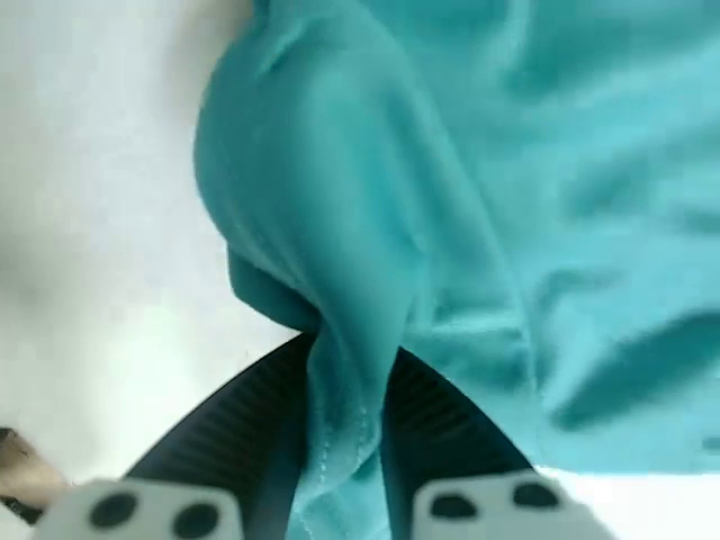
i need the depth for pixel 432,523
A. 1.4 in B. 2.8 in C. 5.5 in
B.
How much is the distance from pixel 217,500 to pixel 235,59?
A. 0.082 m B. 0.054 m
A.
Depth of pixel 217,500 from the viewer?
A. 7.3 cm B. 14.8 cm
A.
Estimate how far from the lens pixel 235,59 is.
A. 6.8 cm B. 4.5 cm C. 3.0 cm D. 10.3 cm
D.
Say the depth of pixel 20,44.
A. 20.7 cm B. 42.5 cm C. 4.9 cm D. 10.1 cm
D.
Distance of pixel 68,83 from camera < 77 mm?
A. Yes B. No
B.
